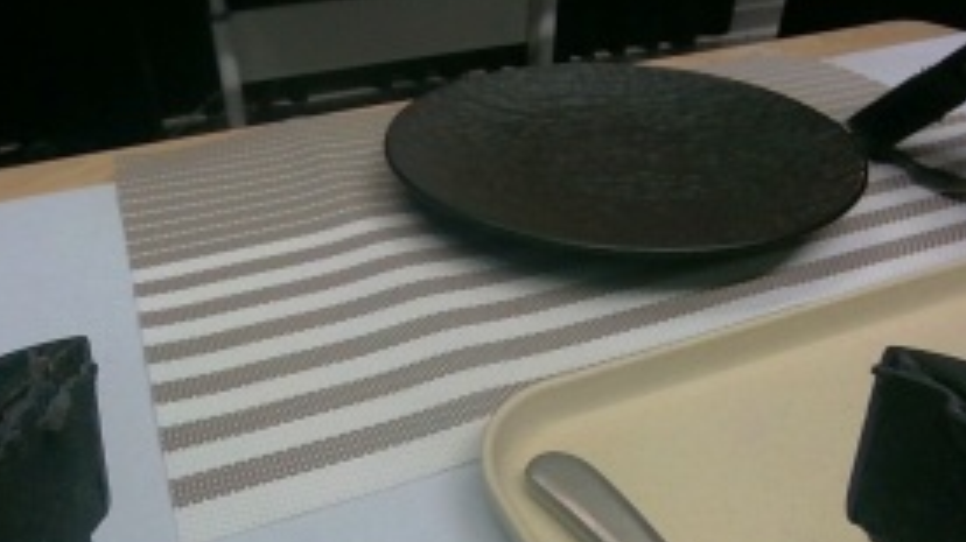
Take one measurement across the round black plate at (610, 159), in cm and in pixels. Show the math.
True size ~ 20.1 cm
Edges: (386, 141), (864, 175)
Apparent size = sqrt((864 - 386)**2 + (175 - 141)**2) = 479 px
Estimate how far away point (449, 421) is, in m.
0.232
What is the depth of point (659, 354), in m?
0.232
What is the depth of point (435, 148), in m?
0.356
